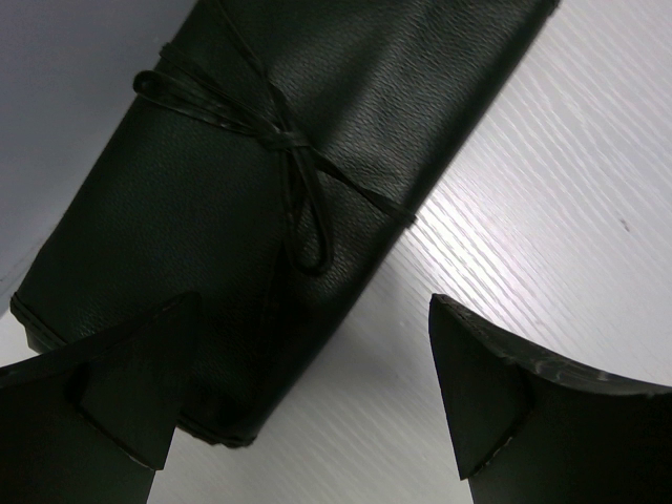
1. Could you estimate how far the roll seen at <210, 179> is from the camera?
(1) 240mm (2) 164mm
2
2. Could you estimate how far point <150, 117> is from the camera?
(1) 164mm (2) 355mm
1
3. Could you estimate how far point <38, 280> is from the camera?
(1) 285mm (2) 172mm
2
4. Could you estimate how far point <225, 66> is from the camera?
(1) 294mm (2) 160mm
2
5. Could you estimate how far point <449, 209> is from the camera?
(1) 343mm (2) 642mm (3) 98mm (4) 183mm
4
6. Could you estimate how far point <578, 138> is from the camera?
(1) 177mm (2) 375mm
1
